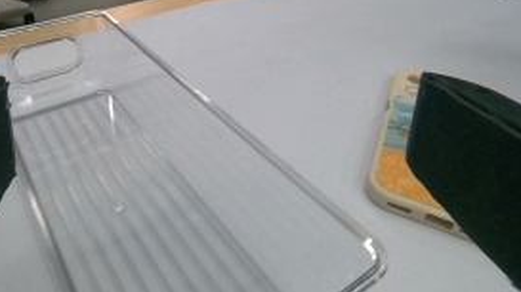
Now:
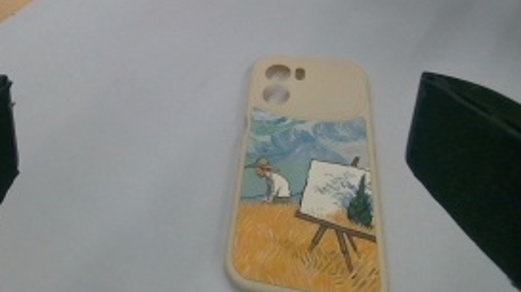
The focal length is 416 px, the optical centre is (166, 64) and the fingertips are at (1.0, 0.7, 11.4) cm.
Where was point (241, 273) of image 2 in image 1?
[385, 187]
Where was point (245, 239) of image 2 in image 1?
[388, 168]
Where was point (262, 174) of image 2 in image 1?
[404, 134]
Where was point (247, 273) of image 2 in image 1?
[390, 188]
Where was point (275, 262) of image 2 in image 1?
[417, 187]
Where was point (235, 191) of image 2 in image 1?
[378, 141]
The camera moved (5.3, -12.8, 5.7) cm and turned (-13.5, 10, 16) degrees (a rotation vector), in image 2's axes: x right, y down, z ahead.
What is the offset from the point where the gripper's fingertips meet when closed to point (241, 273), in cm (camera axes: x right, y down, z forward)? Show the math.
In image 1: (385, 187)
Lens distortion: small
Corrected for the turn = (385, 187) rotated by (13.5, -10, -16) degrees = (305, 33)
Shift in y = 33 - 273 = -240 px
Pixels from centre = 33 - 64 = -31 px
Depth = (focal length * move down - pixels from centre * move ahead) / shift = (416 * (-12.8) - (-31) * 5.7) / (-240) = (-5324.8 - (-176.7)) / (-240) = -5148.1 / (-240) = 21.5 cm
Right of the camera ~ 3.9 cm
Down from the camera ~ 11.0 cm
Offset = (right, down, depth) - fingertips = (3.9, 11.0, 21.5) - (1.0, 0.7, 11.4) = (2.9, 10.3, 10.1) cm
Between the fingers? no
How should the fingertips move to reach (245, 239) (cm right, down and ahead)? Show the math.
In image 1: (388, 168)
Lens distortion: small
Corrected for the turn = (388, 168) rotated by (13.5, -10, -16) degrees = (305, 16)
Shift in y = 16 - 239 = -223 px
Pixels from centre = 16 - 64 = -48 px
Depth = (focal length * move down - pixels from centre * move ahead) / shift = (416 * (-12.8) - (-48) * 5.7) / (-223) = (-5324.8 - (-273.6)) / (-223) = -5051.2 / (-223) = 22.7 cm
Right of the camera = (x - centre x) * depth / focal length = (245 - 166) * 22.7 / 416 = 4.3 cm
Down from the camera = (y - centre y) * depth / focal length = (239 - 64) * 22.7 / 416 = 9.5 cm
Offset = (right, down, depth) - fingertips = (4.3, 9.5, 22.7) - (1.0, 0.7, 11.4) = (3.3, 8.8, 11.3) cm
Between the fingers? no
